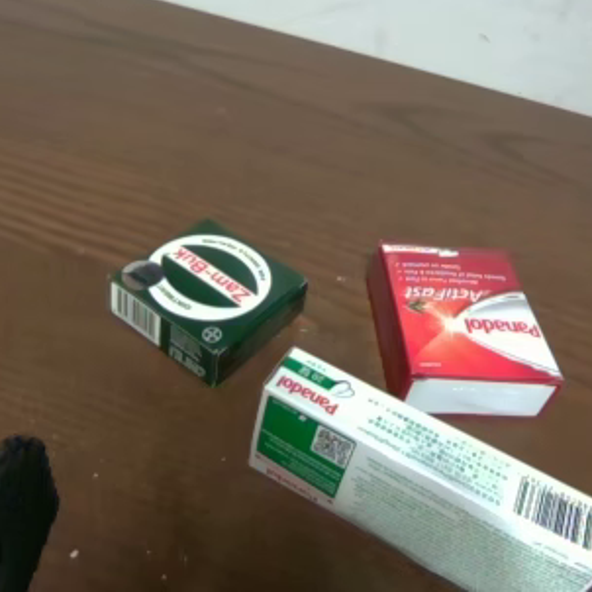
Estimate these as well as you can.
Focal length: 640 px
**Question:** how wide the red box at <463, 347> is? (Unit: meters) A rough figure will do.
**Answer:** 0.08m

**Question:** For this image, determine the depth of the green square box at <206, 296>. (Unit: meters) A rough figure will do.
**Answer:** 0.28m

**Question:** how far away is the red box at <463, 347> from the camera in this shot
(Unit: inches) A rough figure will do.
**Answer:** 11in

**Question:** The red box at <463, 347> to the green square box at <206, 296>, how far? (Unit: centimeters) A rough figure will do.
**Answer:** 11cm

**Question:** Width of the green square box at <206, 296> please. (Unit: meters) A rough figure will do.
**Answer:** 0.07m

